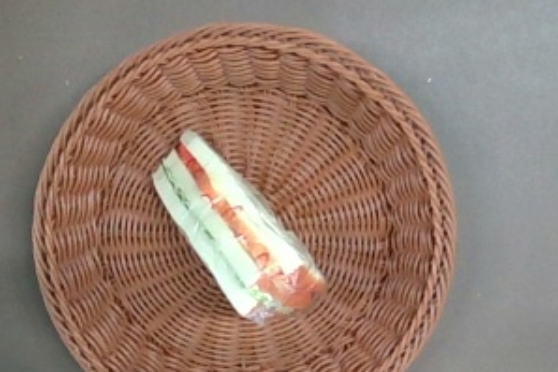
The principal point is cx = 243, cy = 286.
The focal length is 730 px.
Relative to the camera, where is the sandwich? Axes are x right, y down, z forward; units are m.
-0.005, -0.036, 0.458

